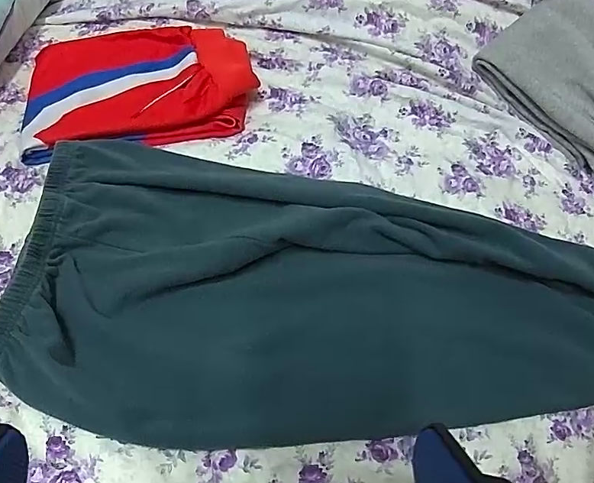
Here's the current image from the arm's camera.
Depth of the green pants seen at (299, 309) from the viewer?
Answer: Approx. 12.7 inches
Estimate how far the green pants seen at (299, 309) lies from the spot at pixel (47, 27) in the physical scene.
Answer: Approx. 20.3 inches
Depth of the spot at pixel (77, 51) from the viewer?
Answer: Approx. 18.1 inches
